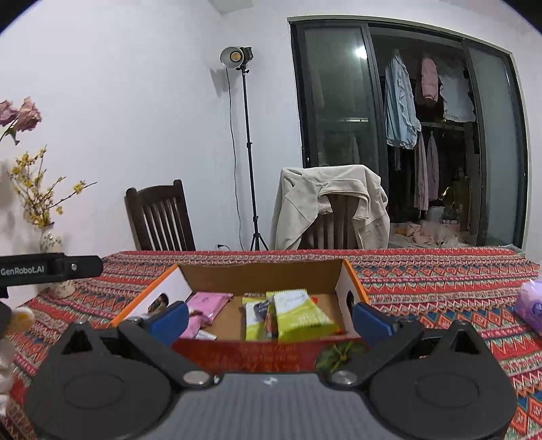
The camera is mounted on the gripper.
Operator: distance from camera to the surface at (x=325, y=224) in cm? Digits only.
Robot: 122.3
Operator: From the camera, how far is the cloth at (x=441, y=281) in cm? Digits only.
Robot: 44.5
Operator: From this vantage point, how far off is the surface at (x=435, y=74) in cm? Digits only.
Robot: 172.8
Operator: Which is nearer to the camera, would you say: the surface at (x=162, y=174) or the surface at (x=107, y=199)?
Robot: surface at (x=107, y=199)
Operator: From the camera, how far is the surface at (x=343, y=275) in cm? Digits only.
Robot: 42.8
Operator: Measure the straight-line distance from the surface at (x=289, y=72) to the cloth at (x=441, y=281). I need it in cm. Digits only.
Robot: 189.7
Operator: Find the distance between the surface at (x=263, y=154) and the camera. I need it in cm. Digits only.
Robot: 181.7
